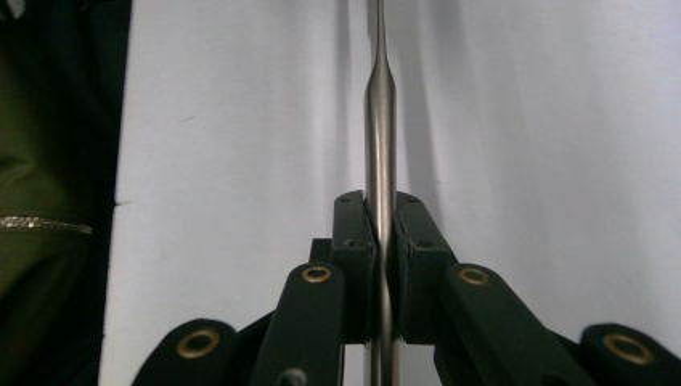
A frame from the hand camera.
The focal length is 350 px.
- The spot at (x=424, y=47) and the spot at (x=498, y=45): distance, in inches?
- 1.2 inches
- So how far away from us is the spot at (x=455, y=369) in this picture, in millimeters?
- 63 millimeters
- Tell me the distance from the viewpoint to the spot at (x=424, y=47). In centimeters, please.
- 14.4 centimeters
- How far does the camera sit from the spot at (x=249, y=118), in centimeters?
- 14.4 centimeters
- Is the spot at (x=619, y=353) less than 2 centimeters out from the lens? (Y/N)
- N
